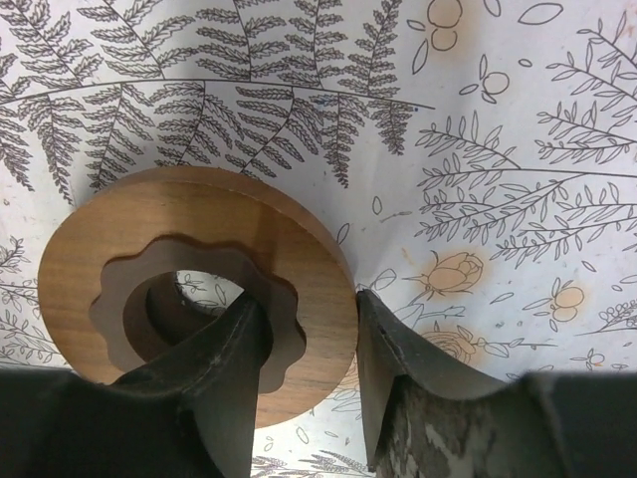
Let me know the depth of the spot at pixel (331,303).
Its depth is about 127 mm.
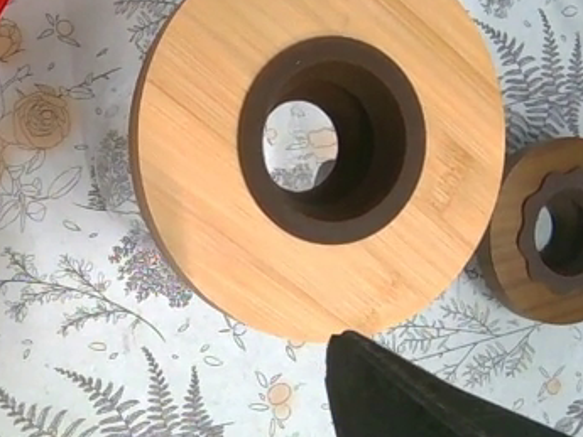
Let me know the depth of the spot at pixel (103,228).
Its depth is about 335 mm.
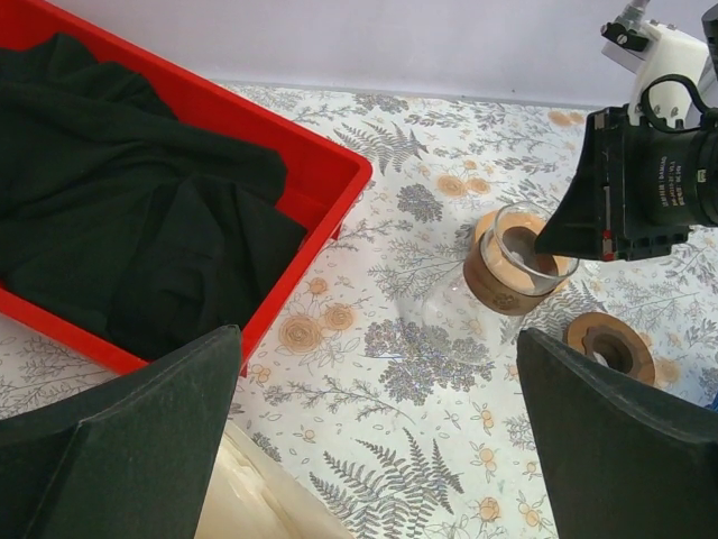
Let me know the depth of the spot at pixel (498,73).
Its depth is about 733 mm.
